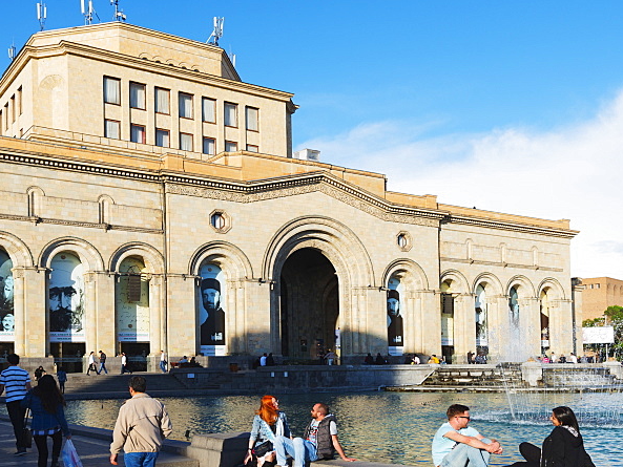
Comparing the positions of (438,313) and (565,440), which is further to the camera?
(438,313)

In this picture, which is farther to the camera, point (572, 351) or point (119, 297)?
point (572, 351)

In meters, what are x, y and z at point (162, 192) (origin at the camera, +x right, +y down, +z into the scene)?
(-7.62, -2.09, 41.40)

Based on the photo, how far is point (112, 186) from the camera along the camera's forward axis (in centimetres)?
3970

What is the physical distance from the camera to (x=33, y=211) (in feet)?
121

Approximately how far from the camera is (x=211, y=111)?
168ft

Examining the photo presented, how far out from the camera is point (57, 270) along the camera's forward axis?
38.0 m

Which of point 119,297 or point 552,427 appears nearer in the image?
point 552,427

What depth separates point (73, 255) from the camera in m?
38.6

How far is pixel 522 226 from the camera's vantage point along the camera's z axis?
2382 inches

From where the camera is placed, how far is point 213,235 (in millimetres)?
42987

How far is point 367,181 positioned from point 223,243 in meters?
12.3

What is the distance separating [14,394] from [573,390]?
97.5 feet

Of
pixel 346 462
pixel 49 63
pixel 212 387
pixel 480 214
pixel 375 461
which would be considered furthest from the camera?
pixel 480 214

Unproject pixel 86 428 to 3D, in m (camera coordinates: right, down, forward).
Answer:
(-4.70, 4.08, 16.94)

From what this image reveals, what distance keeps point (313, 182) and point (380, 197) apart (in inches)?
215

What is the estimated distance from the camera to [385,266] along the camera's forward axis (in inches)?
1987

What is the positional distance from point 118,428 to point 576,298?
2486 inches

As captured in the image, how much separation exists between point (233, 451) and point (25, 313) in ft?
87.3

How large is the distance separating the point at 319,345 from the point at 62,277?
2211cm

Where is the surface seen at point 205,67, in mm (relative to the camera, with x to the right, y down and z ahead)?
(-6928, -10828, 52987)

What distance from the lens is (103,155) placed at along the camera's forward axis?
39.8 m

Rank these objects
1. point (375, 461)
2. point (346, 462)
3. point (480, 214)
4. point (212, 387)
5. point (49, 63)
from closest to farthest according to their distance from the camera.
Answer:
1. point (346, 462)
2. point (375, 461)
3. point (212, 387)
4. point (49, 63)
5. point (480, 214)
